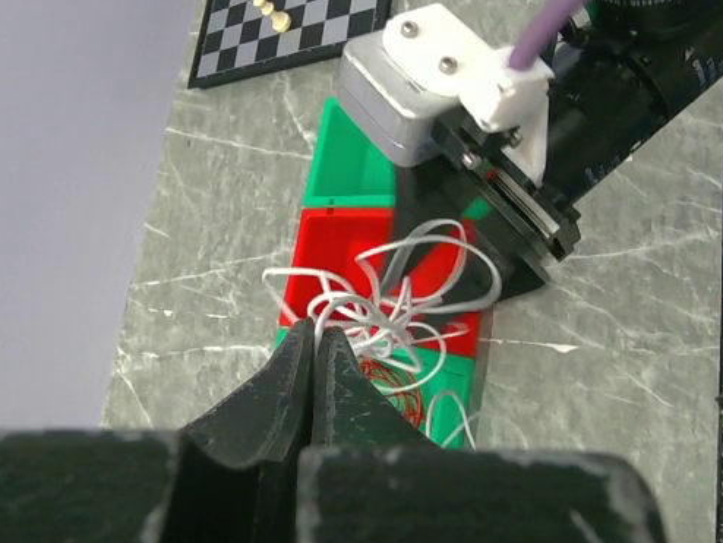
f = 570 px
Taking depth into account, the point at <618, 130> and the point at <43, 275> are 27.0 inches apart.
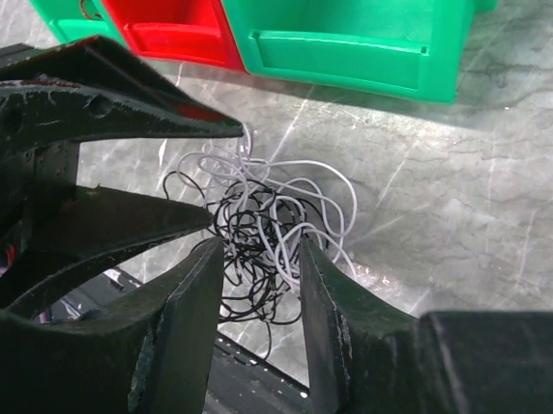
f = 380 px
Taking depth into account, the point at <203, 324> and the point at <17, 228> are 4.5 inches apart.
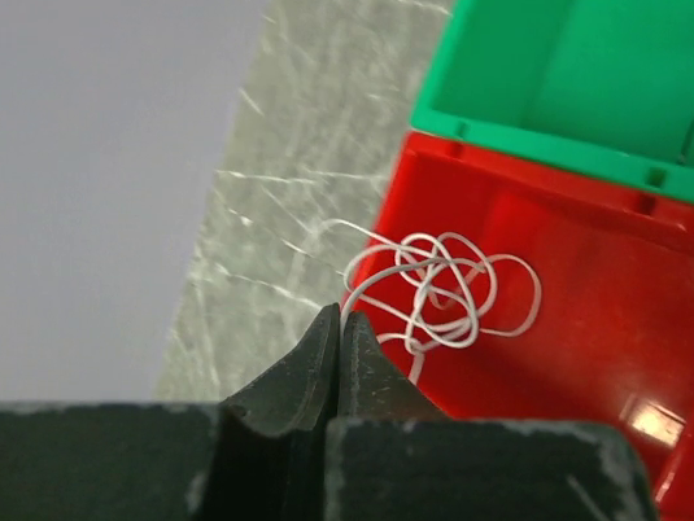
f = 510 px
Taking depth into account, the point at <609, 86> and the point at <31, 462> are 11.6 inches apart.
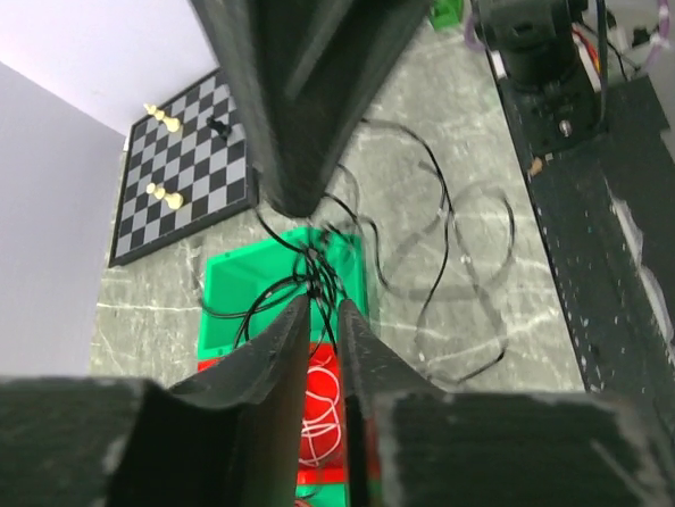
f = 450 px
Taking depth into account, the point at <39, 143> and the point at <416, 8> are 32.8 inches apart.
